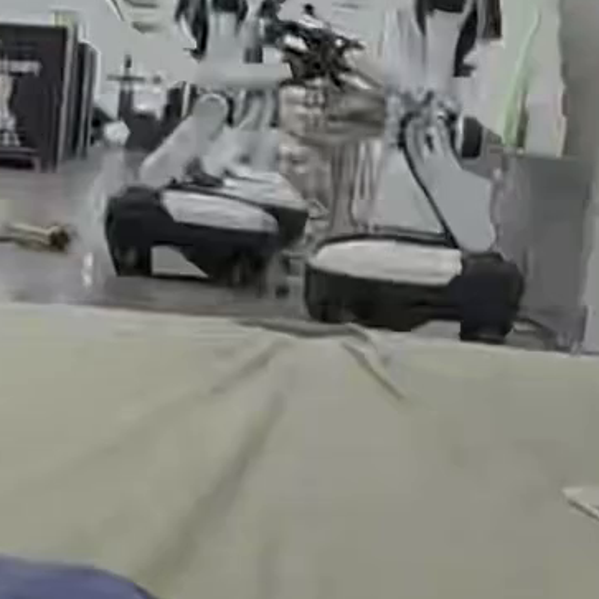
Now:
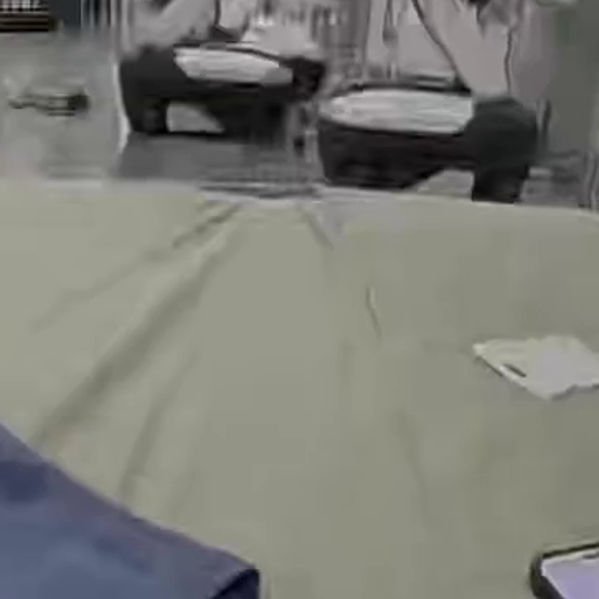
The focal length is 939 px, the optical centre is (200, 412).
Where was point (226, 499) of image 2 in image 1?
out of view
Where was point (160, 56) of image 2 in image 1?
[148, 198]
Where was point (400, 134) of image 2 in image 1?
[389, 284]
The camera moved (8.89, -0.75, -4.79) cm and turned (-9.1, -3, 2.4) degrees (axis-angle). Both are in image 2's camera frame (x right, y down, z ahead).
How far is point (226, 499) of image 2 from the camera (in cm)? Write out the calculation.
Same point in image 1: out of view, so can't triangulate
Depth ≈ 47.1 cm
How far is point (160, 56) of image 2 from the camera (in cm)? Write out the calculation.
Same point in image 1: (148, 198)
Lens distortion: too large to triangulate
Depth ≈ 362.0 cm
